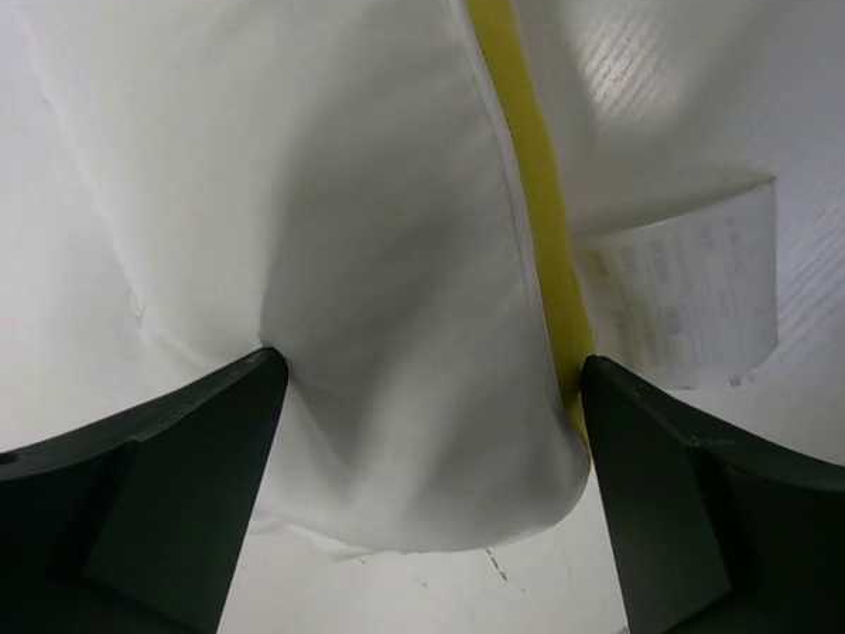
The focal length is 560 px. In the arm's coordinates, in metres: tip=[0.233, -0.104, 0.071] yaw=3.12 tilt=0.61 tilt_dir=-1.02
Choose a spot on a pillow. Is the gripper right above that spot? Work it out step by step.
Pillow: pixel (353, 211)
Spot straight below the gripper: (429, 362)
Error right in the picture ≈ -0.021 m
Error up in the picture ≈ 0.039 m
Picture right, in the arm's axes = (cos(yaw), sin(yaw)) = (cos(3.12), sin(3.12)) = (-1.000, 0.022)
Picture up, in the arm's axes = (-sin(yaw), cos(yaw)) = (-0.022, -1.000)
Move = error right × picture right + error up × picture up = -0.021 × (-1.000, 0.022) + 0.039 × (-0.022, -1.000) = (0.020, -0.039) m
New position = tip + move = (0.233, -0.104) + (0.020, -0.039) = (0.253, -0.143) m
Distance to move = √(0.020² + (-0.039)²) = 0.044 m
Lined up (within 0.02 m)? 0.044 ≥ 0.02, so no
